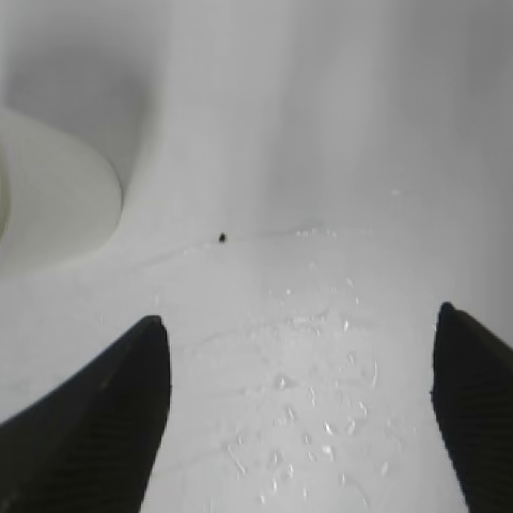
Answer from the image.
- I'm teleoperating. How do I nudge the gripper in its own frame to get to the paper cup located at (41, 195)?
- Left: 2.9 in, then up: 0.8 in, then forward: 1.9 in.
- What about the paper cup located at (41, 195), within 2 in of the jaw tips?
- No.
